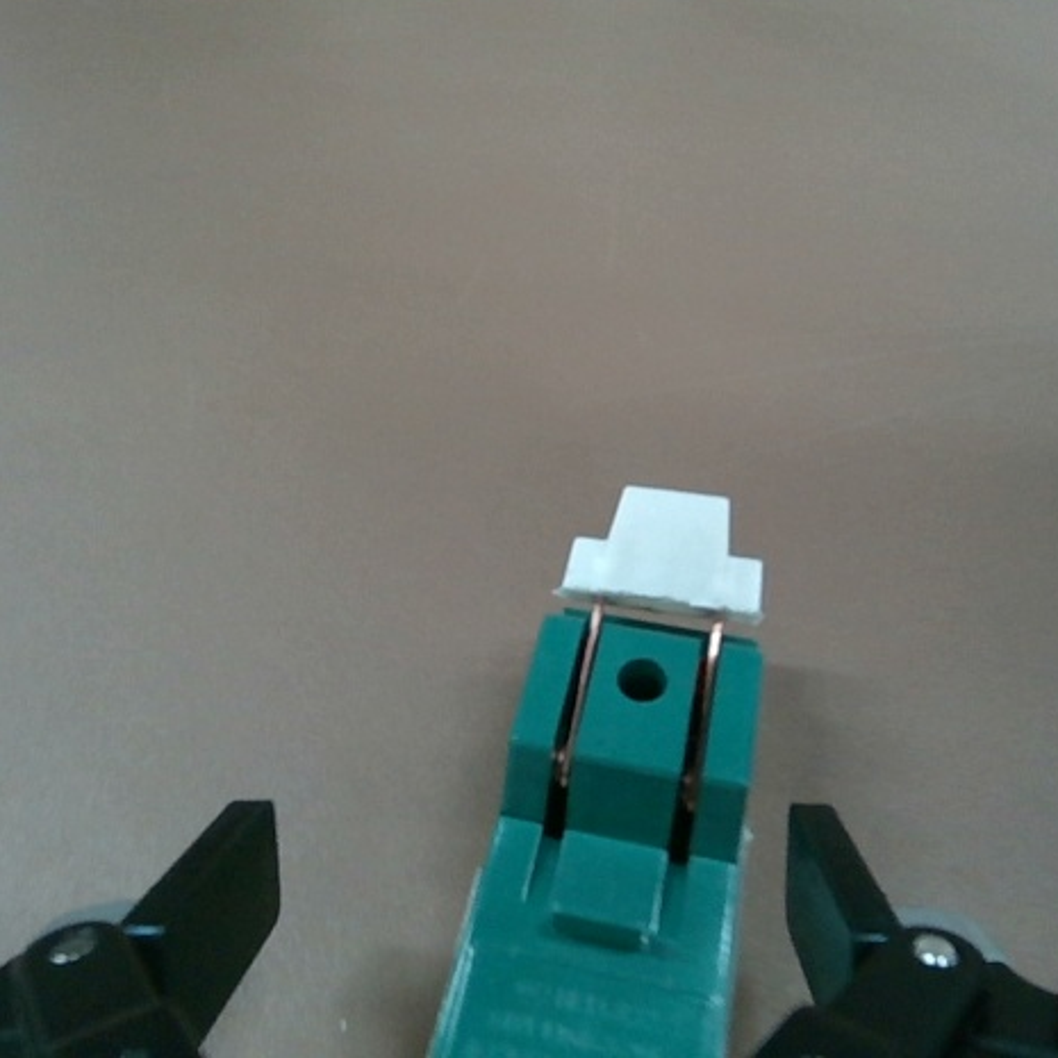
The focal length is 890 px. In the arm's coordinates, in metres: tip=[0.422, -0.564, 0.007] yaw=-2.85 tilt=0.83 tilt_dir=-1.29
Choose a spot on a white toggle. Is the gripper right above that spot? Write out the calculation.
White toggle: at (663, 558)
Going straight down, the gripper lands at: (531, 855)
Offset right in the picture ≈ 0.026 m
Offset up in the picture ≈ 0.043 m
Picture right, in the arm's axes = (cos(yaw), sin(yaw)) = (cos(-2.85), sin(-2.85)) = (-0.958, -0.287)
Picture up, in the arm's axes = (-sin(yaw), cos(yaw)) = (0.287, -0.958)
Move = offset right × picture right + offset up × picture up = 0.026 × (-0.958, -0.287) + 0.043 × (0.287, -0.958) = (-0.013, -0.049) m
Goal = tip + move = (0.422, -0.564) + (-0.013, -0.049) = (0.409, -0.613) m
Distance to move = √((-0.013)² + (-0.049)²) = 0.051 m
Lined up (within 0.02 m)? 0.051 ≥ 0.02, so no
